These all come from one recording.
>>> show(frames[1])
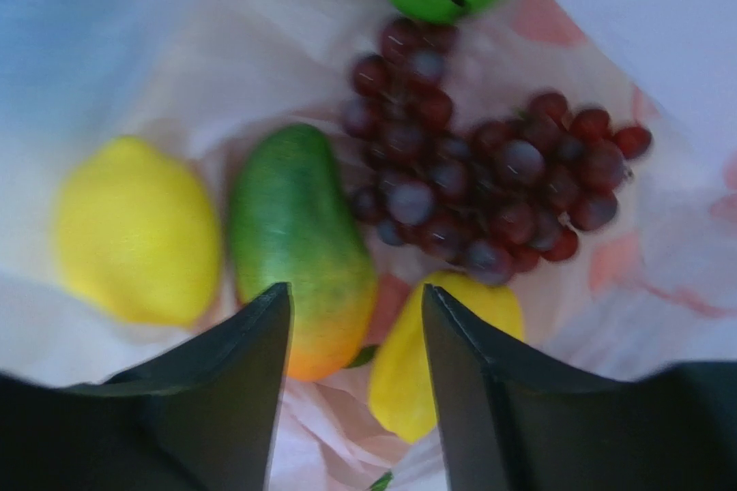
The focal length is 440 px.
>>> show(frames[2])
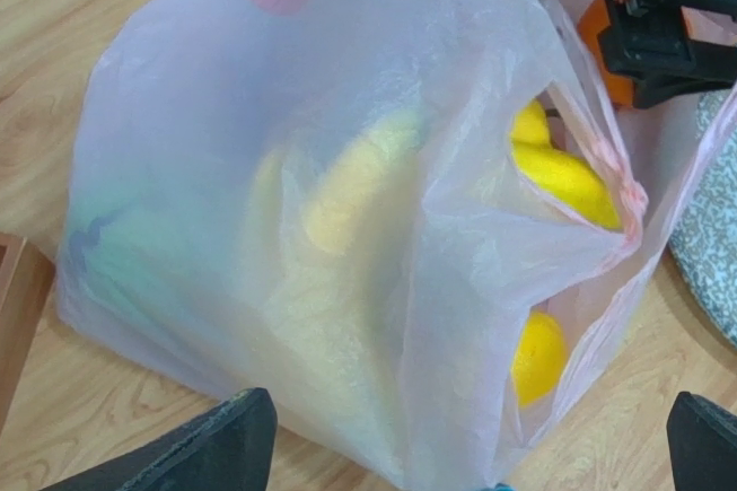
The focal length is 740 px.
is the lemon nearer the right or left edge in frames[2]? right
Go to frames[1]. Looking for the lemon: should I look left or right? left
